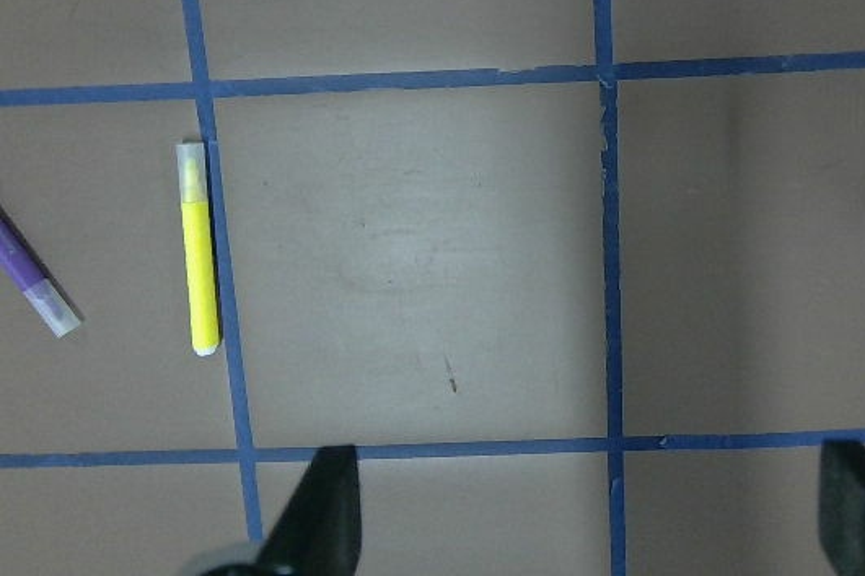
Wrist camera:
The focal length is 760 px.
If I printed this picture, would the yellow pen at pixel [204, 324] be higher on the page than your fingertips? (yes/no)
yes

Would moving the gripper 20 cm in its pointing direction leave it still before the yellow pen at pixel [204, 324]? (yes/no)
yes

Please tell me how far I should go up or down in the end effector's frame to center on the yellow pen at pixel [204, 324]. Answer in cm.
down by 6.2 cm

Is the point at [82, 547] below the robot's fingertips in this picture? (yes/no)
yes

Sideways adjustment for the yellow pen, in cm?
left by 21.4 cm

